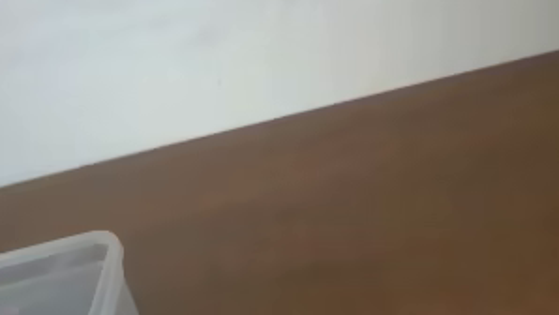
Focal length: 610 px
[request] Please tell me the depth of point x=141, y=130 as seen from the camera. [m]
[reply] Approx. 0.646 meters.
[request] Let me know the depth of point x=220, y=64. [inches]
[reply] Approx. 24.2 inches.
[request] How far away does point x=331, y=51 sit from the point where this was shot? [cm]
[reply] Approx. 61.0 centimeters.
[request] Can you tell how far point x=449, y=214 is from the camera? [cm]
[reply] Approx. 41.6 centimeters.
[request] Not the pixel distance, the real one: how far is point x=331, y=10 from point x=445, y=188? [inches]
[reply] Approx. 9.1 inches.
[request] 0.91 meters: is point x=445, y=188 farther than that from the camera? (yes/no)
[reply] No.
